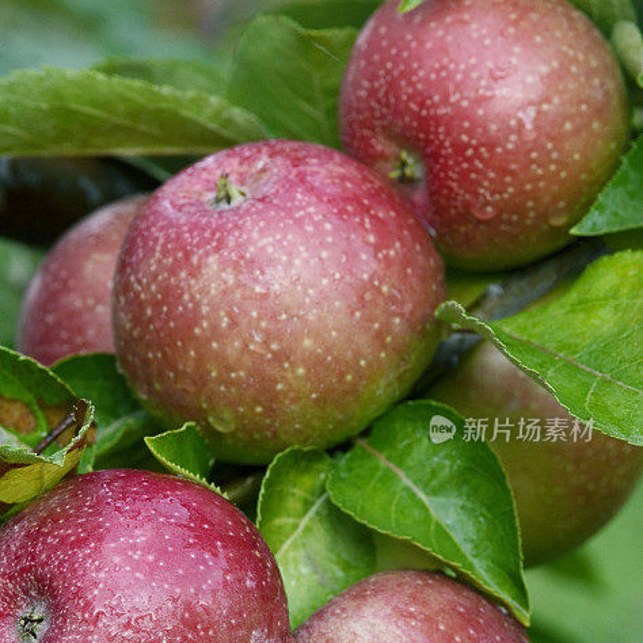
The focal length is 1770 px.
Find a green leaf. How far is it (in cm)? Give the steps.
Pixel: (436, 497)
Edges: (371, 432), (528, 613)
Apparent size = √((528 − 371)² + (613 − 432)²) = 240 px
Actual size ≈ 5.7 cm
Depth = focal length × actual size ÷ apparent size = 1770 × 5.7 ÷ 240 = 42.0 cm
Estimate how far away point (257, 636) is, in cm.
38.3
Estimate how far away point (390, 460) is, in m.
0.430
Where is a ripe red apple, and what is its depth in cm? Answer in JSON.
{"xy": [124, 635], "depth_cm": 36.8}
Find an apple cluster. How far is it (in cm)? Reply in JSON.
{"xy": [263, 373], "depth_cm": 41.3}
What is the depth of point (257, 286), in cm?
41.0
